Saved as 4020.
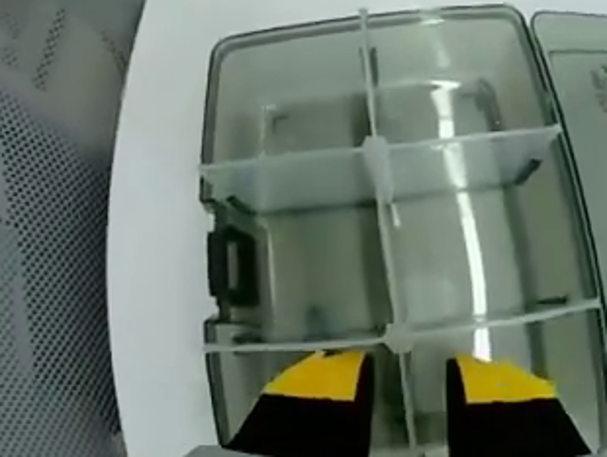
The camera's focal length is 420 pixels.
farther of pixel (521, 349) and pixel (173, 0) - Pixel (173, 0)
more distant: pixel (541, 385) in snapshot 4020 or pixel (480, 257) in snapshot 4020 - Pixel (480, 257) in snapshot 4020
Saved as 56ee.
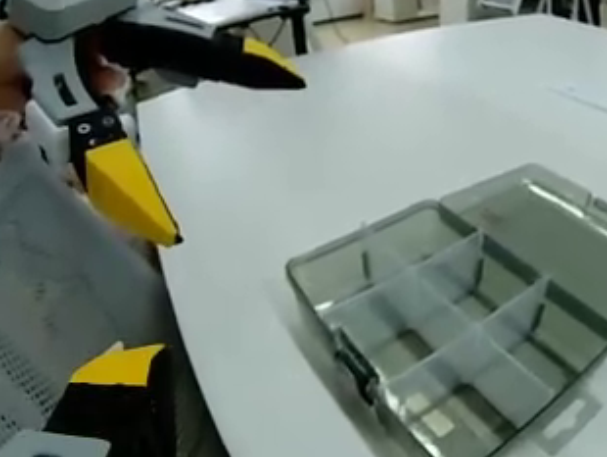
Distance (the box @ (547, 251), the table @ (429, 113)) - 31.2 cm
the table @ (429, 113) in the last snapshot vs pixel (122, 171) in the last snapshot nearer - Pixel (122, 171) in the last snapshot
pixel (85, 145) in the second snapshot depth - 15.0 cm
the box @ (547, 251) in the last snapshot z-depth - 23.9 cm
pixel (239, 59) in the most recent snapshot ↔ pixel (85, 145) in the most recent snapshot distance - 12.4 cm
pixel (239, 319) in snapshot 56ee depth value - 28.8 cm
